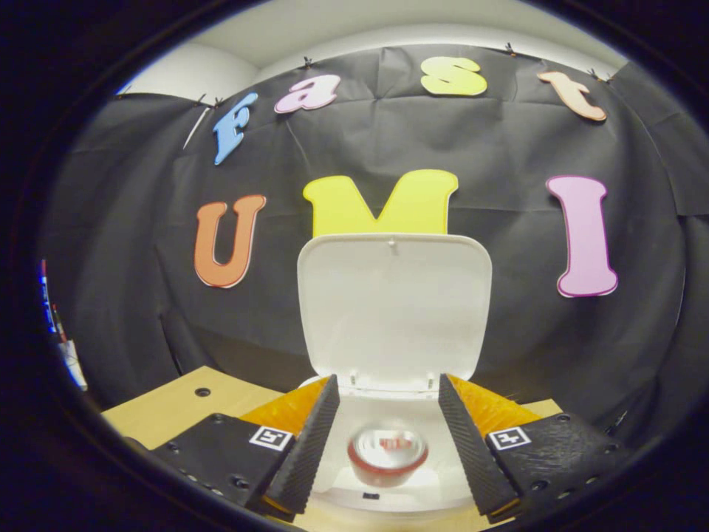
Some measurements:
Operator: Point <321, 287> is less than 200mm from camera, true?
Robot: No
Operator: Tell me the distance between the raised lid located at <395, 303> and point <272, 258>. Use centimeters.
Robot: Around 44.6cm, point to point.
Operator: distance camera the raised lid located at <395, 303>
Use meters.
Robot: I'd say 0.225m.
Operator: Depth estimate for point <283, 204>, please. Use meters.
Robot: It's roughly 0.581m from the lens.
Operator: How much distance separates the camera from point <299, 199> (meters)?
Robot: Estimated at 0.563m.
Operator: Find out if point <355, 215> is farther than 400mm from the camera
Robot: Yes
